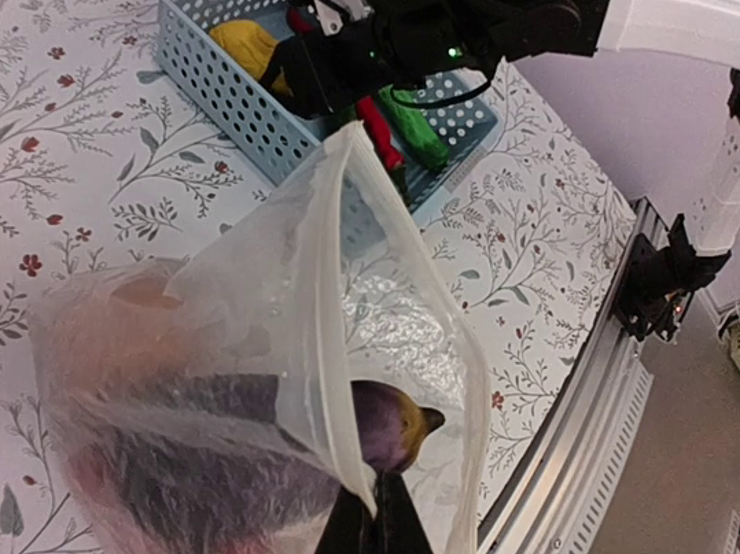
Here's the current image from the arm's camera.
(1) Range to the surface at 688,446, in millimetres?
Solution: 531 mm
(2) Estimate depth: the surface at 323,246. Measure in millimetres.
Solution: 111 mm
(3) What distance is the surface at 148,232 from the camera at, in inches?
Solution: 12.7 in
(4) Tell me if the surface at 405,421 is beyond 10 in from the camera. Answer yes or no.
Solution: no
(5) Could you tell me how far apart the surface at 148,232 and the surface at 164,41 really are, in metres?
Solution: 0.174 m
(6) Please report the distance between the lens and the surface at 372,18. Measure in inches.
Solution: 11.5 in
